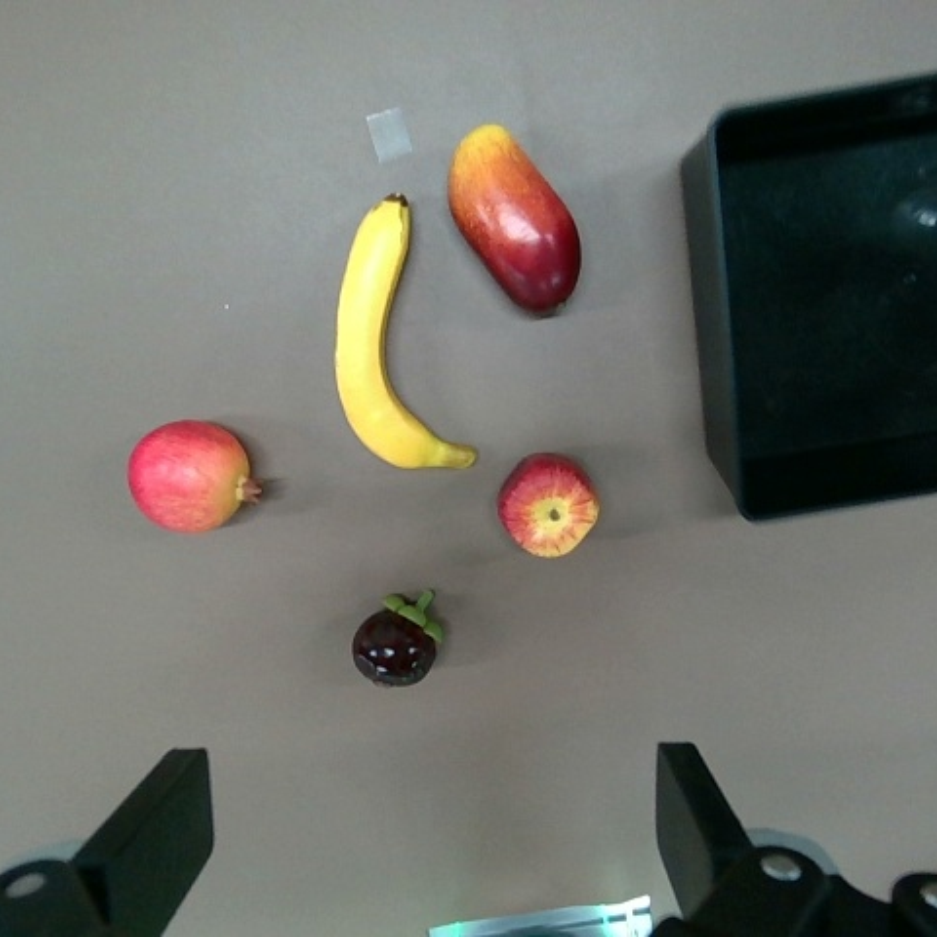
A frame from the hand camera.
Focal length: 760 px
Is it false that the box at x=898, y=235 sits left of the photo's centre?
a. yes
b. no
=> a.
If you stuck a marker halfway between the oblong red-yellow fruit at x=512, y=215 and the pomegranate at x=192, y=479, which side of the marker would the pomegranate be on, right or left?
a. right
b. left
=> b.
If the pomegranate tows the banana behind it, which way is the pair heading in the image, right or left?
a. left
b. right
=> a.
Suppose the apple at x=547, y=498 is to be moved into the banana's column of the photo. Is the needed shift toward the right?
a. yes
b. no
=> b.
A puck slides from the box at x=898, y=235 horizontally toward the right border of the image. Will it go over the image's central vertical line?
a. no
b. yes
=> a.
